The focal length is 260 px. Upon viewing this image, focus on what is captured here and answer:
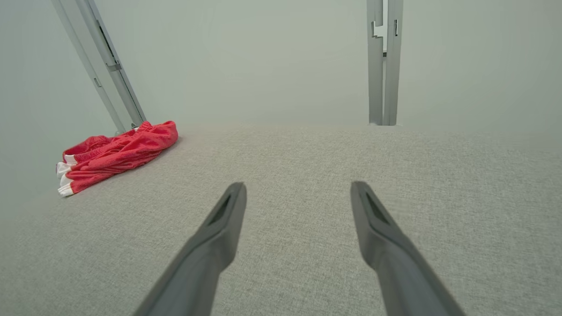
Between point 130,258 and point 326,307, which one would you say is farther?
point 130,258

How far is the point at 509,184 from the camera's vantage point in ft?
0.855

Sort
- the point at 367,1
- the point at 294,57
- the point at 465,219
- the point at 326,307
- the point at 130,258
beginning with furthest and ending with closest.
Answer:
the point at 294,57 → the point at 367,1 → the point at 130,258 → the point at 465,219 → the point at 326,307

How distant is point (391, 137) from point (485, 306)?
0.270 metres

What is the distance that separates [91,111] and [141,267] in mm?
1046

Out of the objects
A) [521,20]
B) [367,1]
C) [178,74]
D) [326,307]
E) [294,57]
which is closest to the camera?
[326,307]

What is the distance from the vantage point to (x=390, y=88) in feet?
2.293

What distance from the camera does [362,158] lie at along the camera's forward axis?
35.1cm

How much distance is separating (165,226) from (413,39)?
65.1cm

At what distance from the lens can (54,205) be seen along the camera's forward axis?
0.425 meters

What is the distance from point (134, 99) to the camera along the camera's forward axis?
47.43 inches

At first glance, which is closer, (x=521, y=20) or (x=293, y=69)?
(x=521, y=20)

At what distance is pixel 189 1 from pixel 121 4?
1.046 feet

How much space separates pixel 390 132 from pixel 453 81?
1.117 feet

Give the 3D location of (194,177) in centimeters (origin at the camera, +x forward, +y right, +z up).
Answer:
(39.4, -12.6, -2.8)

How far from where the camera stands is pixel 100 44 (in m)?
1.077

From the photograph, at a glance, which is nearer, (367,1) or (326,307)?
(326,307)

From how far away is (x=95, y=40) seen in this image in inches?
41.76

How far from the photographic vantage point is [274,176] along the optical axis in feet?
1.151

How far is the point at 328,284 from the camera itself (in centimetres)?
20.8

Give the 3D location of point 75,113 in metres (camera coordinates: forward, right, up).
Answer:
(1.013, -0.777, 0.170)

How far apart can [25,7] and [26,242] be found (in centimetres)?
90.9

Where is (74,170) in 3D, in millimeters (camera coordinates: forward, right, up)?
(456, -354, -22)
